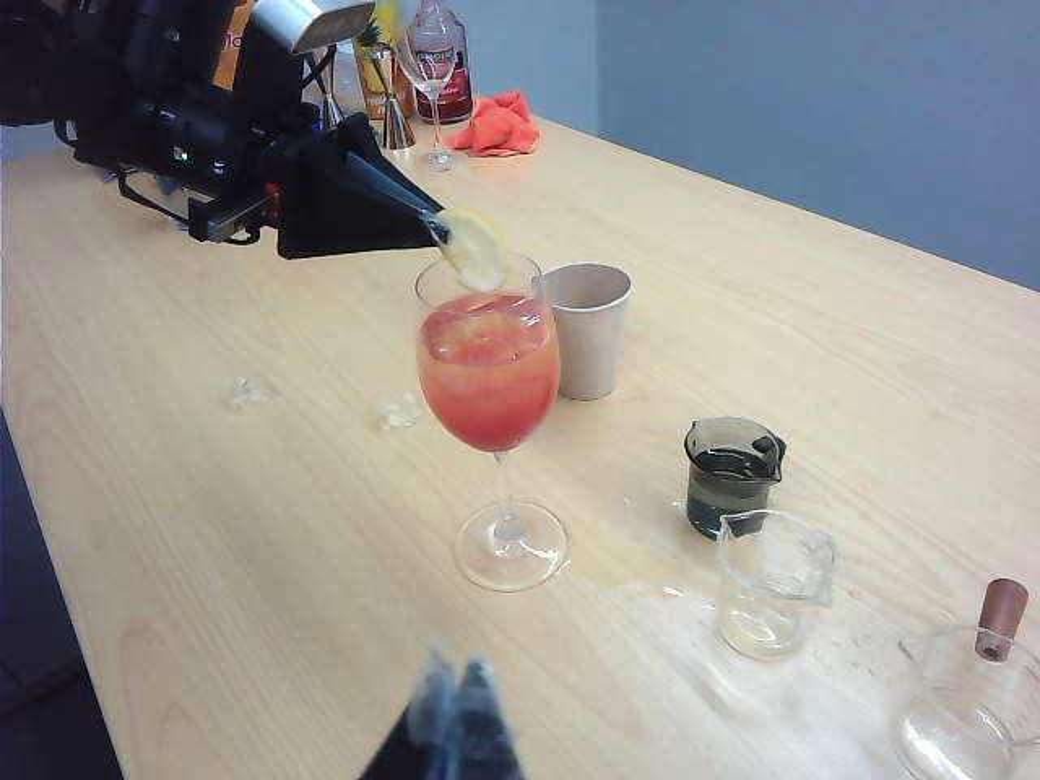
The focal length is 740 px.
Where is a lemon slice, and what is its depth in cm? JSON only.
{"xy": [475, 251], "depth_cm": 38.7}
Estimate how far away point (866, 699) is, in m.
0.394
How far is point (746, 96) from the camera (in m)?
1.708
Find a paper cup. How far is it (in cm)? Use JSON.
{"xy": [587, 293], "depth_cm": 60.8}
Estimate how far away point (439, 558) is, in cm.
48.8
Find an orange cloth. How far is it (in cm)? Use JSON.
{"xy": [499, 130], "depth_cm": 104.9}
